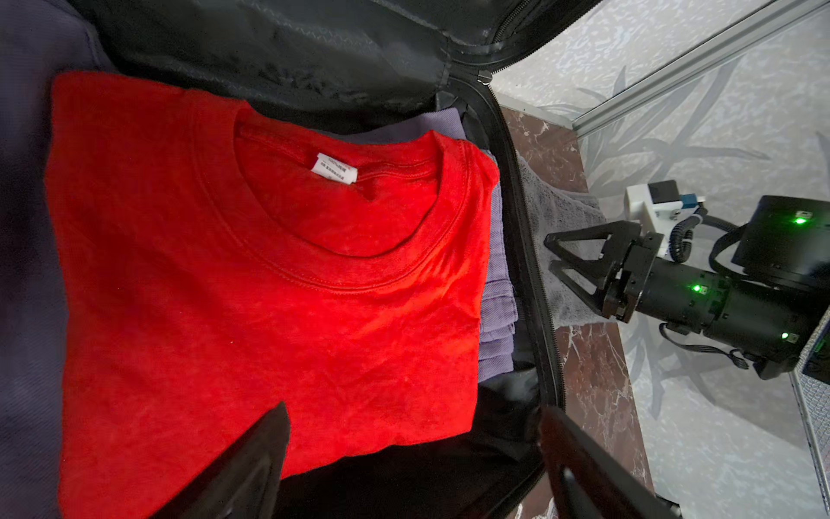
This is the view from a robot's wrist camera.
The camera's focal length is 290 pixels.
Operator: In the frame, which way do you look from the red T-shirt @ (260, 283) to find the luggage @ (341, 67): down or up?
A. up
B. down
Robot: A
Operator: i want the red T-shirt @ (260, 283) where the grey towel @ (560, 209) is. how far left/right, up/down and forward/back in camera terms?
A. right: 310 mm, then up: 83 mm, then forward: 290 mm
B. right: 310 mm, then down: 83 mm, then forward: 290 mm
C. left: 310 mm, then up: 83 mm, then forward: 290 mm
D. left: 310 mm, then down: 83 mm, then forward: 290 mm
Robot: A
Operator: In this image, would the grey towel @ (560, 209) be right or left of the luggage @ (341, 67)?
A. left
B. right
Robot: B
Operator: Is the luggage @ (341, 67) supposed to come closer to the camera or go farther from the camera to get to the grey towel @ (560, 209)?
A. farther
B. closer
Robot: A
